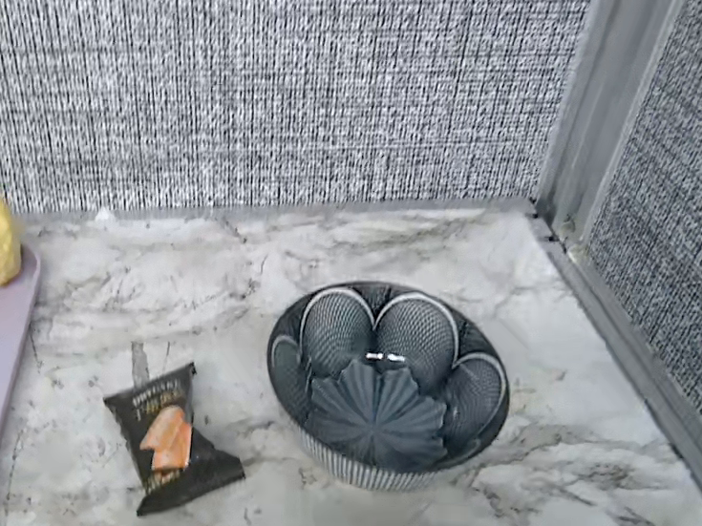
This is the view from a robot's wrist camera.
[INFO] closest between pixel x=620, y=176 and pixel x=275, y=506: pixel x=275, y=506
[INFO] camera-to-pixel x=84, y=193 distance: 44.5 cm
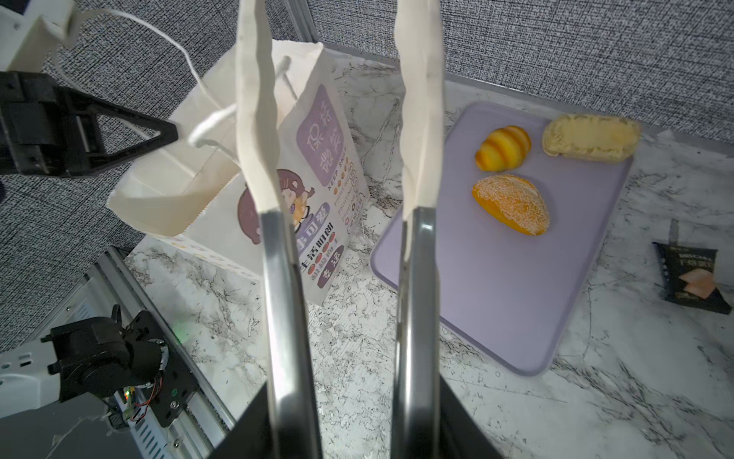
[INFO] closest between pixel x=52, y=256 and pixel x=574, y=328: pixel x=574, y=328
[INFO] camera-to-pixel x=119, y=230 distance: 61.0 cm
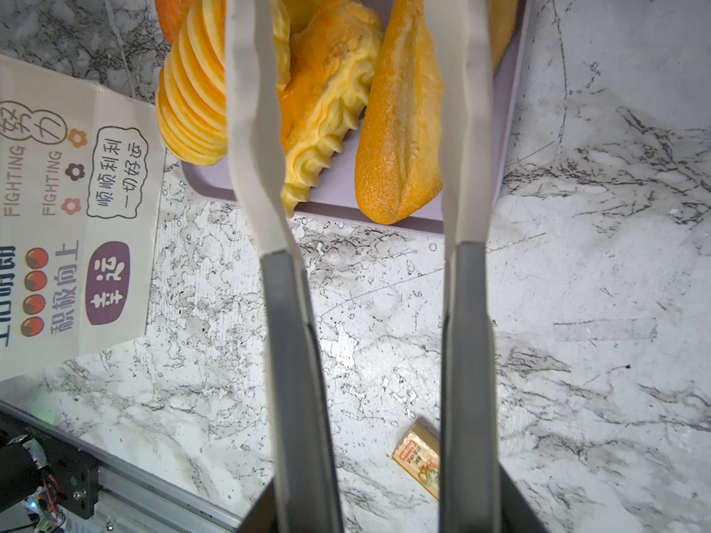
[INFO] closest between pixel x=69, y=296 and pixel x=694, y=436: pixel x=694, y=436
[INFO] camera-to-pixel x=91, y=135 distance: 29.5 cm
